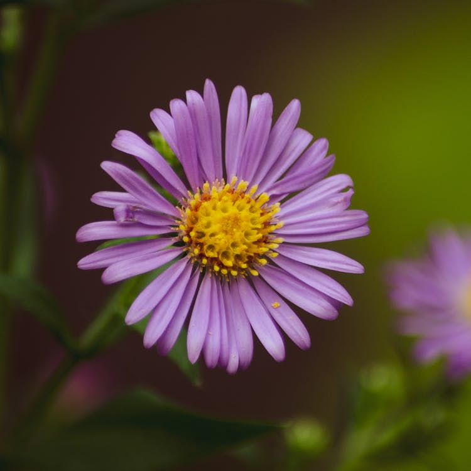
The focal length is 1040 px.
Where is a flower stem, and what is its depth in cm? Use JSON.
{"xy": [62, 373], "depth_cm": 12.0}
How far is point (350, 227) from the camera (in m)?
0.106
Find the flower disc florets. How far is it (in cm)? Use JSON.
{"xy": [230, 228], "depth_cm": 11.7}
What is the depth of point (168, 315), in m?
0.102
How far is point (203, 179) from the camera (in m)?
0.113
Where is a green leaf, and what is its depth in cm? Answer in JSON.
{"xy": [140, 326], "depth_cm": 11.0}
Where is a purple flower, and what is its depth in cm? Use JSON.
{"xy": [227, 228], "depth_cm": 11.6}
